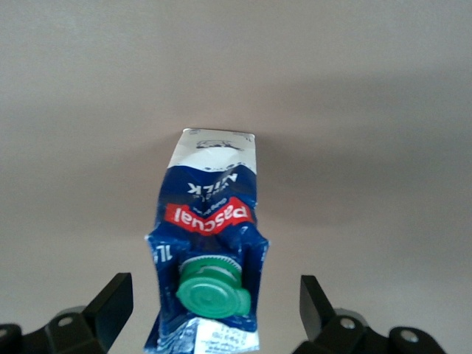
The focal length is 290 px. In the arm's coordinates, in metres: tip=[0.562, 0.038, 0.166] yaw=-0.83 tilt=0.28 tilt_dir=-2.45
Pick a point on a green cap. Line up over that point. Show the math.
Green cap: pixel (210, 291)
Spot straight below the gripper: (219, 282)
Offset right in the image ≈ -0.002 m
Offset up in the image ≈ 0.020 m (measured in the arm's xy plane; from this camera angle, the point appears below the landing spot)
Image right, in the arm's axes = (cos(yaw), sin(yaw)) = (cos(-0.83), sin(-0.83)) = (0.675, -0.738)
Image up, in the arm's axes = (-sin(yaw), cos(yaw)) = (0.738, 0.675)
Move = offset right · image right + offset up · image up = -0.002 · (0.675, -0.738) + 0.020 · (0.738, 0.675) = (0.013, 0.015) m
Target = tip + move = (0.562, 0.038) + (0.013, 0.015) = (0.575, 0.053) m
Distance to move = √(0.013² + 0.015²) = 0.01985 m
Lined up already (within 0.02 m)? 0.01985 < 0.02, so yes
